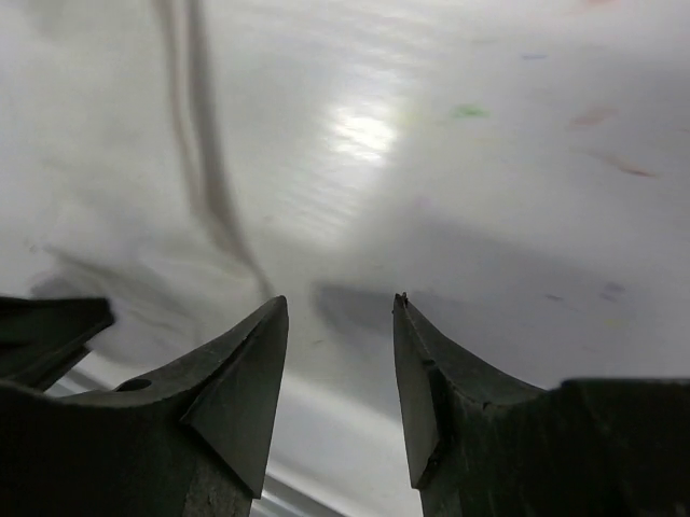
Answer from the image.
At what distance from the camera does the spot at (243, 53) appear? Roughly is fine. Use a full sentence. The distance between the camera and the spot at (243, 53) comes out to 133 mm.
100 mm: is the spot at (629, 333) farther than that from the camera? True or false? True
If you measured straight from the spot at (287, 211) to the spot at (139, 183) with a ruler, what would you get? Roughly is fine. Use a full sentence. The segment joining the spot at (287, 211) and the spot at (139, 183) has a length of 68 mm.
